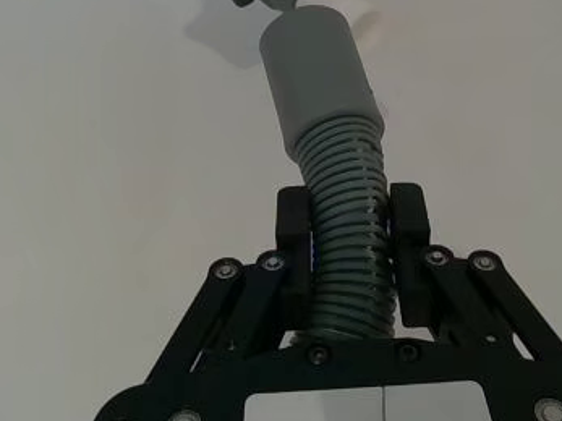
Point (28, 165) or point (374, 329): which one is nearer the camera?
Point (374, 329).
Point (166, 230) or point (394, 23): which one is nearer the camera?
Point (166, 230).
Point (206, 67) or point (201, 248): which one is nearer the camera?
Point (201, 248).
i need the depth for point (164, 99)
38.4 centimeters.
How much is the distance from point (166, 230) to point (201, 248)?
2.2 centimeters.
